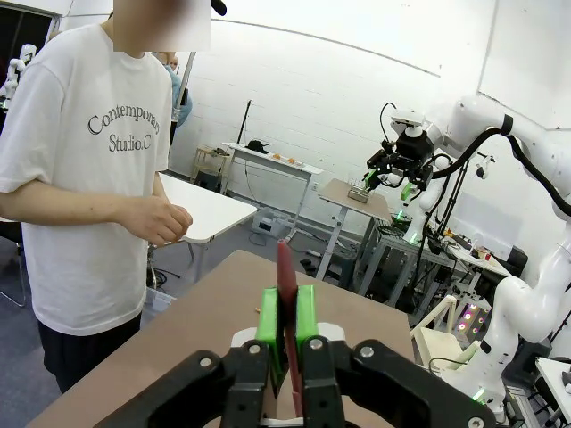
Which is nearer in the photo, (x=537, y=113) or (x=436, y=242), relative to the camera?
(x=436, y=242)

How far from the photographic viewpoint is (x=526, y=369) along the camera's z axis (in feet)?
6.846

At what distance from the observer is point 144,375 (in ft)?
1.561

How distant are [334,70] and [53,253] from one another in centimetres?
411.4

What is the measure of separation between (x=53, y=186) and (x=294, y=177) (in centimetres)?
387.5

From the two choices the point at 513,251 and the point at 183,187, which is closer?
the point at 183,187

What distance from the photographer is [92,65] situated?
42.5 centimetres

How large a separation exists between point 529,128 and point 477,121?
144 millimetres

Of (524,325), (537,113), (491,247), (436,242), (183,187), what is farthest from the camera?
(537,113)

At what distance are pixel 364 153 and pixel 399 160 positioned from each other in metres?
3.496

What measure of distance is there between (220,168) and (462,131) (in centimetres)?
346.3

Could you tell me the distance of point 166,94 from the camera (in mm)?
616

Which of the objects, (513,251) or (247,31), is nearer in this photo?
(513,251)

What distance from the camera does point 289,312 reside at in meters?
0.151

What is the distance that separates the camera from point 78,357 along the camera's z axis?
1.933ft

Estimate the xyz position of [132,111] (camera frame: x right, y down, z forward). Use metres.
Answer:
(-0.282, -0.202, 0.528)

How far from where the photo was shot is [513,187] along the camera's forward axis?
12.086 ft

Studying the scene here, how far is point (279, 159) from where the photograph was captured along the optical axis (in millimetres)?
3505

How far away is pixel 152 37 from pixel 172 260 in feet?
7.640

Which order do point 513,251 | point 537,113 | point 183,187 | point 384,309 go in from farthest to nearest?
point 537,113 > point 513,251 > point 183,187 > point 384,309

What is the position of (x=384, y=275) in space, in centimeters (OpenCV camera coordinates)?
(93.5, 51.1, 294.7)

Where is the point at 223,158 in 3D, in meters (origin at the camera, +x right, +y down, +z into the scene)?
(-0.770, -0.784, 3.890)

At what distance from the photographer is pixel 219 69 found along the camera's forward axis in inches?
166.64
